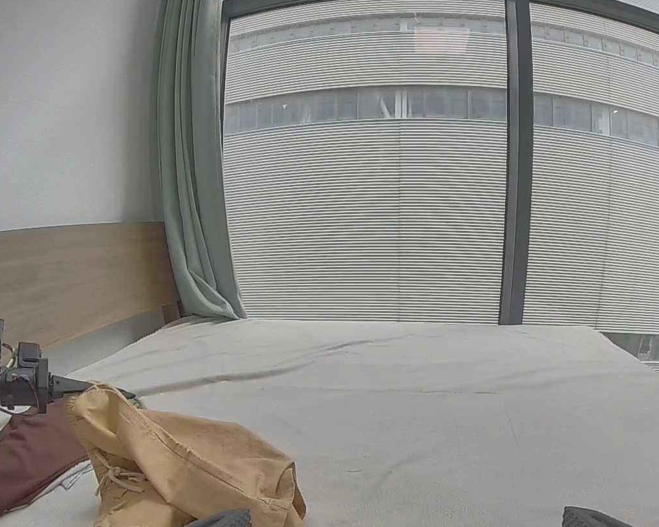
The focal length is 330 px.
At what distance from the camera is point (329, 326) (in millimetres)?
1412

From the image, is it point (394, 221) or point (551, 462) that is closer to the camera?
point (551, 462)

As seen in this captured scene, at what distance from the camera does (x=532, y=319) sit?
51.18 inches

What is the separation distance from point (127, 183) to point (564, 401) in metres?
1.852

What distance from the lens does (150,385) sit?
848 mm

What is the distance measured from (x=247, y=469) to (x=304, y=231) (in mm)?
1300

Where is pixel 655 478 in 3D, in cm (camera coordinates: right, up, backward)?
(50.6, -31.7, -28.9)

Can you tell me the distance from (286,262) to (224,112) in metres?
0.830

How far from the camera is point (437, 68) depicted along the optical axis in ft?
4.809

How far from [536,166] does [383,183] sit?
684 millimetres

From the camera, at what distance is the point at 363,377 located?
32.80 inches

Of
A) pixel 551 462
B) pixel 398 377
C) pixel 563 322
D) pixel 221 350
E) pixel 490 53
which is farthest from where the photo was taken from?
pixel 490 53

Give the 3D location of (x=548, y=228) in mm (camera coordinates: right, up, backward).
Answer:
(932, 193, -1278)

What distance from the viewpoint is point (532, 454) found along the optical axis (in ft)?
1.405

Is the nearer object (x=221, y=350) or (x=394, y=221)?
(x=221, y=350)

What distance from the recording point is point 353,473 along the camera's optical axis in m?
0.456

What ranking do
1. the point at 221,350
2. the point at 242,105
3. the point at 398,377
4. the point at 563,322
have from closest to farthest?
the point at 398,377
the point at 221,350
the point at 563,322
the point at 242,105

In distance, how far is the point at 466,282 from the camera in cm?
147.0

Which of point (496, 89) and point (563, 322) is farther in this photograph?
point (496, 89)

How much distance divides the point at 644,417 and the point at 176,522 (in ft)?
2.929

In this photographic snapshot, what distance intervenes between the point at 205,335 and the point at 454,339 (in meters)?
0.990

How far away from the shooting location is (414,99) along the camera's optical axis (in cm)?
149.4

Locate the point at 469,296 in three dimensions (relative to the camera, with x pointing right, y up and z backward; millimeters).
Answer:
(646, -138, -1468)
